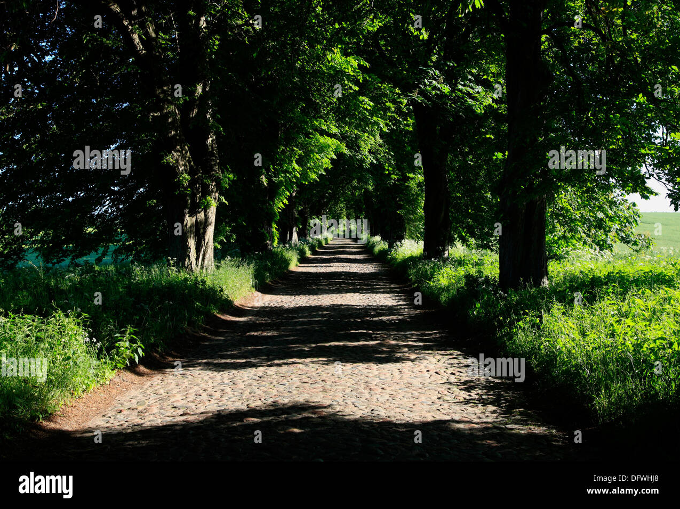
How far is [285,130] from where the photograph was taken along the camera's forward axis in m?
17.3

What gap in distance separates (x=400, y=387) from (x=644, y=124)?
21.0 feet

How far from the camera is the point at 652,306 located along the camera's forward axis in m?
6.82

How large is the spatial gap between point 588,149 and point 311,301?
9763 mm

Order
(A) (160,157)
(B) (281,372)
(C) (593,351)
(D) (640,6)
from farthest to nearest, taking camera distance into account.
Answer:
(A) (160,157)
(D) (640,6)
(B) (281,372)
(C) (593,351)

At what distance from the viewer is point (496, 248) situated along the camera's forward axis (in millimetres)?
24164

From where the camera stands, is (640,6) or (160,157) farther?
(160,157)

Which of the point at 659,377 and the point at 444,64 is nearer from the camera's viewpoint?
the point at 659,377

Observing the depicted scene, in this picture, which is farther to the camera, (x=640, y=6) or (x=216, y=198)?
(x=216, y=198)

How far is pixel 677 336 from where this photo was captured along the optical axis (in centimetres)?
534

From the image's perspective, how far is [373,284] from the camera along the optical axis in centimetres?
2008

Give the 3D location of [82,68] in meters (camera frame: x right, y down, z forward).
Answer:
(-6.97, -5.05, 12.37)

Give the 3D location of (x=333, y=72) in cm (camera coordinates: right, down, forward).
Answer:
(-21, -591, 1480)

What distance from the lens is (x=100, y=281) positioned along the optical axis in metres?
9.57

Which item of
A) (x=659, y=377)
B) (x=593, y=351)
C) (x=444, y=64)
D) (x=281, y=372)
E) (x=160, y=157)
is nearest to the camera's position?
(x=659, y=377)

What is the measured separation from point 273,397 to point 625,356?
14.3 ft

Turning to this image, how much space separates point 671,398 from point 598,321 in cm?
245

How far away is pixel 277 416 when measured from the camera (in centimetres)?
542

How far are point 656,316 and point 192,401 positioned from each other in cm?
642

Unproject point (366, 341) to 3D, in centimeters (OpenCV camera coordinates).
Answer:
(56, 183, 961)

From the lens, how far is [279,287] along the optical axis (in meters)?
19.3

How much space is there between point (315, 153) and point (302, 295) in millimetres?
6266

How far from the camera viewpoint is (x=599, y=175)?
836cm
